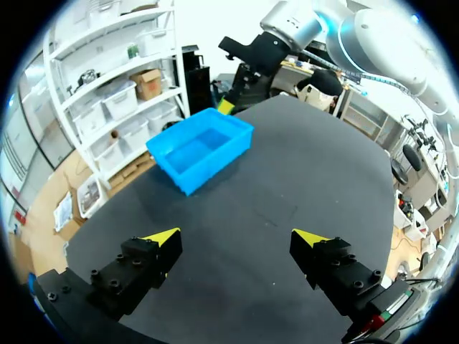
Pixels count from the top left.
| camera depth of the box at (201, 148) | 41.2 cm |
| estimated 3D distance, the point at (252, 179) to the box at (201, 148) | 17.0 cm |
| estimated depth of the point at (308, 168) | 38.1 cm |
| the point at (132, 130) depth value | 108.2 cm |
